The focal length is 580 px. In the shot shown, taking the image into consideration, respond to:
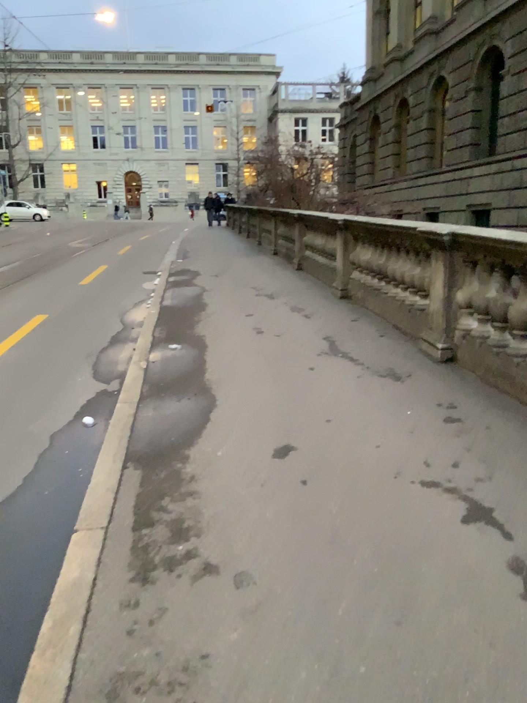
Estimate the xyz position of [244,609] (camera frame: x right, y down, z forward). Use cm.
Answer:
(-6, 95, 207)

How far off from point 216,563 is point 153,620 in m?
0.37

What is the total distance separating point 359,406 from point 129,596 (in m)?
2.16

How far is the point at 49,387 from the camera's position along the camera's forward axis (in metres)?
4.78

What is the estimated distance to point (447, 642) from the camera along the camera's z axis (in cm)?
189

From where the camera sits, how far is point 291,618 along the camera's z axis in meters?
2.02

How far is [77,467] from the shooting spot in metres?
3.37

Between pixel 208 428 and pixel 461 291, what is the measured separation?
89.8 inches

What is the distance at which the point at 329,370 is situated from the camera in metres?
4.62

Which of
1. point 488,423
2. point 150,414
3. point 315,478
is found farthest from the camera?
point 150,414

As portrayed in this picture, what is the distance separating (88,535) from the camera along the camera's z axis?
8.46 feet

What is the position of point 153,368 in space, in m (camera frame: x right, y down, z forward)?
(-0.93, 0.21, 4.99)

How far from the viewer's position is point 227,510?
271cm

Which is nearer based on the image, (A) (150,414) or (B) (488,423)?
(B) (488,423)

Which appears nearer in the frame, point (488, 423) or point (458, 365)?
point (488, 423)

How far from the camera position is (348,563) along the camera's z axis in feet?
7.57

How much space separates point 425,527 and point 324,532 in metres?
0.44

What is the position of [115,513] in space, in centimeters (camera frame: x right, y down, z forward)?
(-69, 80, 274)

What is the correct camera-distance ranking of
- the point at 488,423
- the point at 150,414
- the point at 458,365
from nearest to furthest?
the point at 488,423
the point at 150,414
the point at 458,365

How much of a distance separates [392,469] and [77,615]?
1689mm

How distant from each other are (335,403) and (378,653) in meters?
2.21

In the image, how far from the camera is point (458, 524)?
2527 mm
